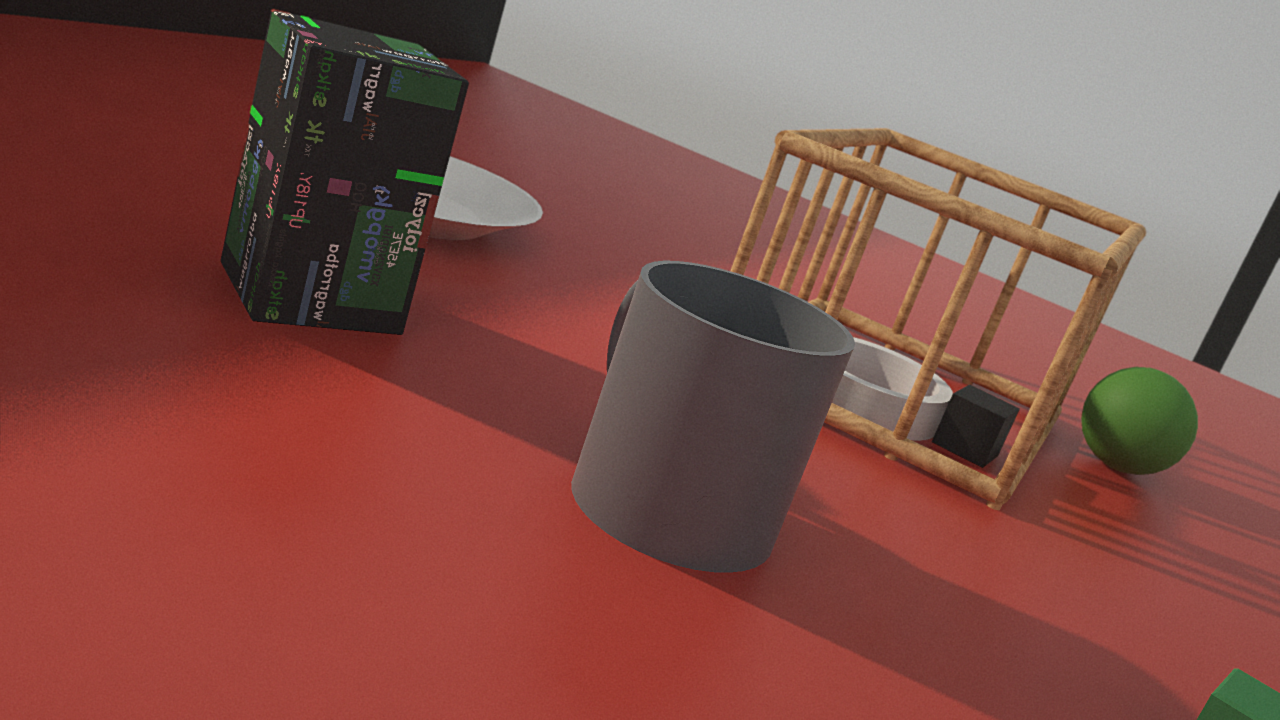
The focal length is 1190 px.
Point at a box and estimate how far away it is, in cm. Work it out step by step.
Pixel: (339, 176)
Edges: (304, 325), (373, 33)
Apparent size = sqrt((373 - 304)^2 + (325 - 33)^2) = 300 px
Real size: about 14.1 cm
Depth = focal length * real size / apparent size = 1190 * 14.1 / 300 = 55.9 cm
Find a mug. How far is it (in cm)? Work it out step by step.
Pixel: (707, 415)
Edges: (606, 378), (808, 460)
Apparent size = sqrt((808 - 606)^2 + (460 - 378)^2) = 218 px
Real size: about 8.4 cm
Depth = focal length * real size / apparent size = 1190 * 8.4 / 218 = 45.9 cm
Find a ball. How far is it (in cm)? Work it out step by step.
Pixel: (1139, 420)
Edges: (1139, 367), (1139, 474)
Apparent size = 474 - 367 = 107 px
Real size: about 6.5 cm
Depth = focal length * real size / apparent size = 1190 * 6.5 / 107 = 72.3 cm
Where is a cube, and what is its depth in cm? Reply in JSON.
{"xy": [975, 425], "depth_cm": 66.9}
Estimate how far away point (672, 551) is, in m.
0.456
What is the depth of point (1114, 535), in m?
0.637
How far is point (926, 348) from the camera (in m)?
0.827
